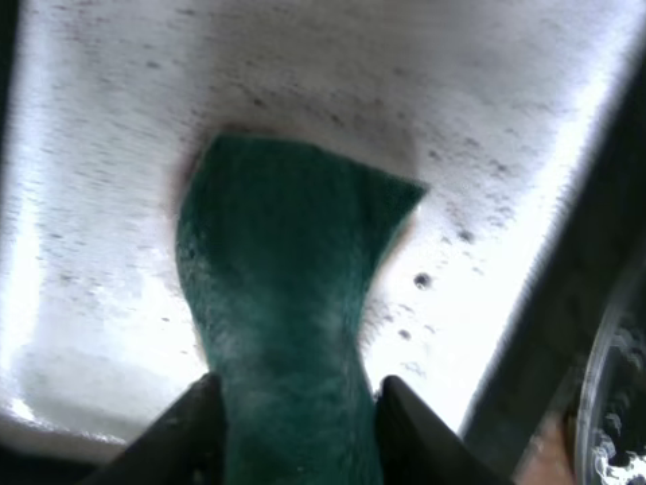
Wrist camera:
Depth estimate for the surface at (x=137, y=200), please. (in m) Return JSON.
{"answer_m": 0.132}
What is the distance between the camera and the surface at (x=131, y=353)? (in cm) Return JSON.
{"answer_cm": 14.7}
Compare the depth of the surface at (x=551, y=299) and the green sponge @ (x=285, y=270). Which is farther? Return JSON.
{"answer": "surface at (x=551, y=299)"}
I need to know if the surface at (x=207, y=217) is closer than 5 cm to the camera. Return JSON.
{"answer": false}
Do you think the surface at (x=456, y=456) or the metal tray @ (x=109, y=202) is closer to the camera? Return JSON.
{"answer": "surface at (x=456, y=456)"}
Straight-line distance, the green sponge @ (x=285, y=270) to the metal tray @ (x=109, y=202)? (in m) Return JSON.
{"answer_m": 0.063}
